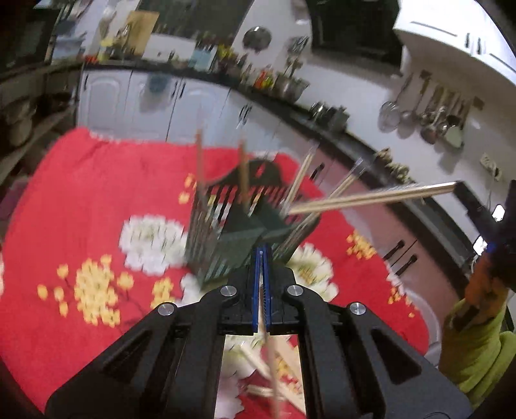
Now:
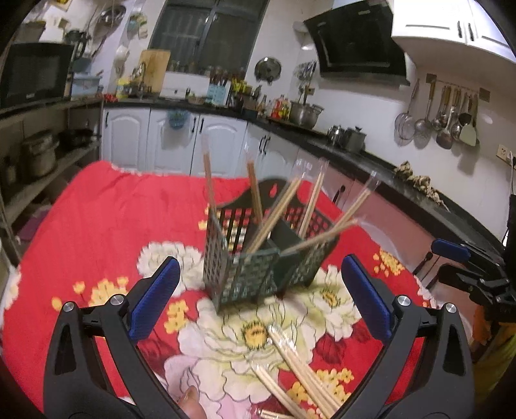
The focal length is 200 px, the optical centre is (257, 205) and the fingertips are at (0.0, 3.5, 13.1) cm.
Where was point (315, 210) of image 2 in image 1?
[299, 192]
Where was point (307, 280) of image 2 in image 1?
[285, 258]
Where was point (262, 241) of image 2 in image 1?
[246, 219]
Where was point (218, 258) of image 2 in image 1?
[204, 236]
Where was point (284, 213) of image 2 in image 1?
[268, 193]
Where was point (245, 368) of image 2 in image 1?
[230, 345]
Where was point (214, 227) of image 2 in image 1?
[202, 205]
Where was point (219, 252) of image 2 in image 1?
[205, 231]
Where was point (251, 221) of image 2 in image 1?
[236, 199]
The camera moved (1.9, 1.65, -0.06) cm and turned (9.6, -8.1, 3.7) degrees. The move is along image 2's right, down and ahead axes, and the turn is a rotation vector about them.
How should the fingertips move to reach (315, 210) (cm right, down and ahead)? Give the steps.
Match in image 1: (299, 192)
Lens distortion: too large to triangulate
Estimated depth ≈ 31.3 cm
Right of the camera ≈ 9.4 cm
Down from the camera ≈ 0.9 cm
Offset = (right, down, depth) - fingertips = (9.4, 0.9, 31.3) - (0.0, 3.5, 13.1) = (9.4, -2.6, 18.2) cm
Between the fingers? no
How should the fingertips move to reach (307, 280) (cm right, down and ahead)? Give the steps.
Match in image 1: (285, 258)
Lens distortion: too large to triangulate
Estimated depth ≈ 31.3 cm
Right of the camera ≈ 8.4 cm
Down from the camera ≈ 12.8 cm
Offset = (right, down, depth) - fingertips = (8.4, 12.8, 31.3) - (0.0, 3.5, 13.1) = (8.4, 9.3, 18.2) cm
Between the fingers? no
